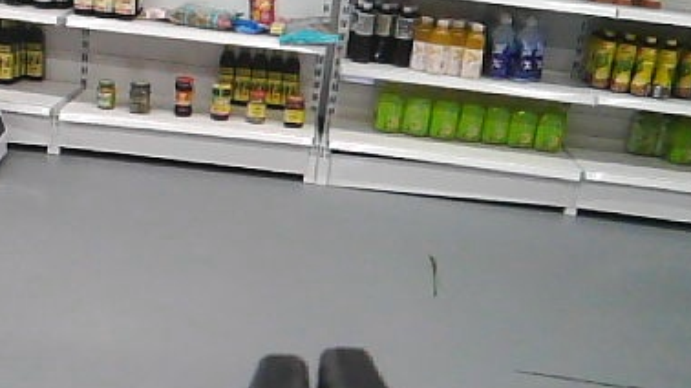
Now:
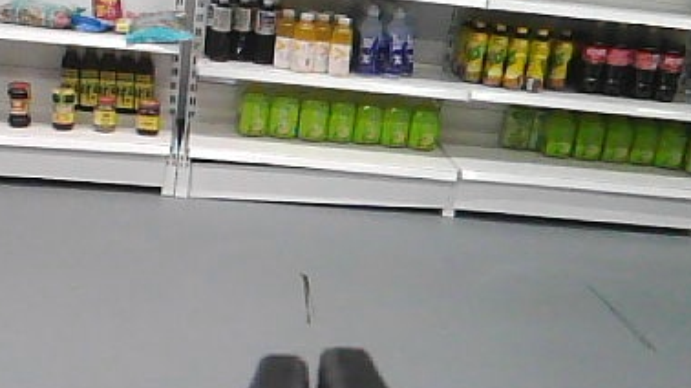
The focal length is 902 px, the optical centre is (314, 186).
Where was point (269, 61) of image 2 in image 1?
[406, 63]
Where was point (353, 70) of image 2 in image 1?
[484, 74]
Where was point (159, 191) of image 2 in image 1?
[301, 178]
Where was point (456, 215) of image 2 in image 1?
[578, 213]
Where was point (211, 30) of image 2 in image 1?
[354, 34]
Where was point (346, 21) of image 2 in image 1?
[480, 27]
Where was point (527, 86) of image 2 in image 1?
[654, 94]
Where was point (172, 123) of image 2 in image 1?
[314, 118]
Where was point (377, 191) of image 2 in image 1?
[502, 187]
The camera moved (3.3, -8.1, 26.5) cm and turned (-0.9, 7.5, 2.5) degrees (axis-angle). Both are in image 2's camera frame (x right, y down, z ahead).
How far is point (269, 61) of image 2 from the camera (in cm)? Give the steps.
In image 1: (406, 63)
Lens distortion: small
With the camera's turn undone = (406, 63) rotated by (0.9, -7.5, -2.5) degrees = (282, 48)
Parallax in x = 282 - 269 = 13 px
Pixels from centre = 282 - 314 = -32 px
Depth = (focal length · move right - pixels from centre · move ahead) / parallax = (902 · 3.3 - (-32) · 26.5) / 13 = (2976.6 - (-848)) / 13 = 3824.6 / 13 = 294.2 cm
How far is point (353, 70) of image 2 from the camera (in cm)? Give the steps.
In image 1: (484, 74)
Lens distortion: small
With the camera's turn undone = (484, 74) rotated by (0.9, -7.5, -2.5) degrees = (359, 57)
Parallax in y = 57 - 70 = -13 px
Pixels from centre = 57 - 186 = -129 px
Depth = (focal length · move down - pixels from centre · move ahead) / parallax = (902 · (-8.1) - (-129) · 26.5) / (-13) = (-7306.2 - (-3418.5)) / (-13) = -3887.7 / (-13) = 299.1 cm
